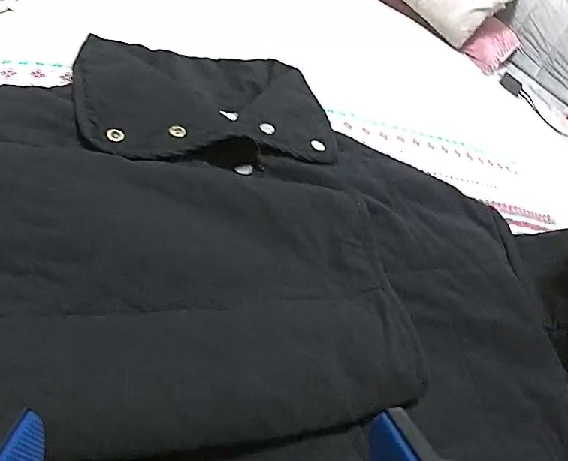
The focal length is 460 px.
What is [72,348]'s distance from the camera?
0.534ft

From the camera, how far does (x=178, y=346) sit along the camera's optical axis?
0.186 m

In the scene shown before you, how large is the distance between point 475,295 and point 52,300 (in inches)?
11.32

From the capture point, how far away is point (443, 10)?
115.0 cm

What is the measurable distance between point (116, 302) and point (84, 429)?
59mm

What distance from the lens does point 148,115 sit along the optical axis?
0.298 meters

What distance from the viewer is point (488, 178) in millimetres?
510

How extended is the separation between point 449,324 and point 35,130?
303mm

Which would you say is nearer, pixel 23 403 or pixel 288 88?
pixel 23 403

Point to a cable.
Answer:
(557,128)

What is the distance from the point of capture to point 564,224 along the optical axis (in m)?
0.527

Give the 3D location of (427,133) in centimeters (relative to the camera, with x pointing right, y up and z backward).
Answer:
(17.3, 11.9, -52.6)

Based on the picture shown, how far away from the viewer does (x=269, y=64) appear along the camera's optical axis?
42.2 centimetres

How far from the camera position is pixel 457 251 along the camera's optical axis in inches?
13.70

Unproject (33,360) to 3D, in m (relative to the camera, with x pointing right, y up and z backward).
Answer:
(-0.094, -0.048, -0.151)

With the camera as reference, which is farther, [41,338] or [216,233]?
[216,233]

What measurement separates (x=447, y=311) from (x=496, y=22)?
1.177m
